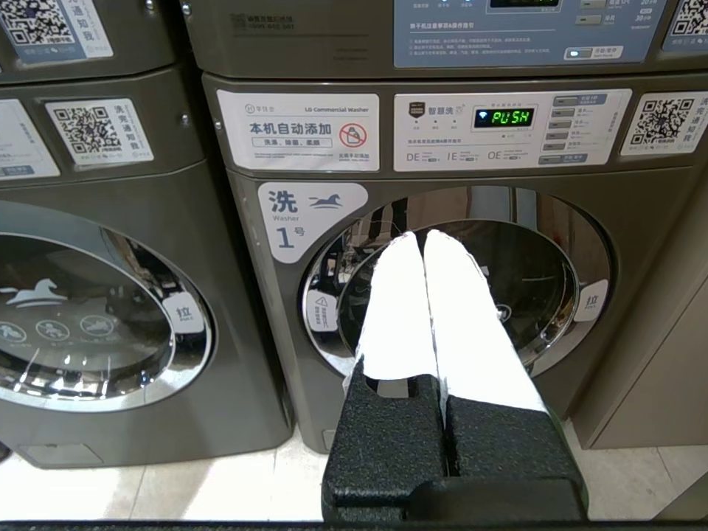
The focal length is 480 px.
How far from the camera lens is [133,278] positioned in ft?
2.578

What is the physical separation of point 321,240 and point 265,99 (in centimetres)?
22.1

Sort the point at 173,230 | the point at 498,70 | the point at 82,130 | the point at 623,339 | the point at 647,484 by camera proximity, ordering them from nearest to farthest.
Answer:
the point at 498,70 → the point at 82,130 → the point at 173,230 → the point at 623,339 → the point at 647,484

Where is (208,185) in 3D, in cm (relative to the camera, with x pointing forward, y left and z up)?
(69.9, 20.7, 11.5)

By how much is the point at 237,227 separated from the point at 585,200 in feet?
1.726

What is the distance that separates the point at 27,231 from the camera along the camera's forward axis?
71.1cm

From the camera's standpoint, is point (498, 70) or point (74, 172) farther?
point (74, 172)

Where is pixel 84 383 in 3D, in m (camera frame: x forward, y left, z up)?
(0.977, 0.531, -0.234)

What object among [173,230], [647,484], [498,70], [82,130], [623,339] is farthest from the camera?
[647,484]

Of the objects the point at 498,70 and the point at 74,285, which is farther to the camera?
the point at 74,285

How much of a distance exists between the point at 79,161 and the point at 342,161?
33.7cm

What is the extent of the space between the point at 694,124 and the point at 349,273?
0.507 meters

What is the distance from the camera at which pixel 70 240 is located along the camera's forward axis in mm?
728

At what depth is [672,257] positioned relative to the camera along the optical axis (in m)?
0.795

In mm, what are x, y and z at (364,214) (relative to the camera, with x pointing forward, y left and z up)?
(668, -16, 72)

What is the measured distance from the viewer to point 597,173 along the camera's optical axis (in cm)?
61.9

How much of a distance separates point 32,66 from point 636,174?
2.437 ft

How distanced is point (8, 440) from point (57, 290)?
1.845 feet

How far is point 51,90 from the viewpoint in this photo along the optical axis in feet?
1.854

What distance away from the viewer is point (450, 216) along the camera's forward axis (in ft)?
2.209

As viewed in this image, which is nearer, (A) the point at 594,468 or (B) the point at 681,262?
(B) the point at 681,262

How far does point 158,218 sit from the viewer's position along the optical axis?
70.8 centimetres

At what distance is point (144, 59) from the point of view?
55.7 centimetres
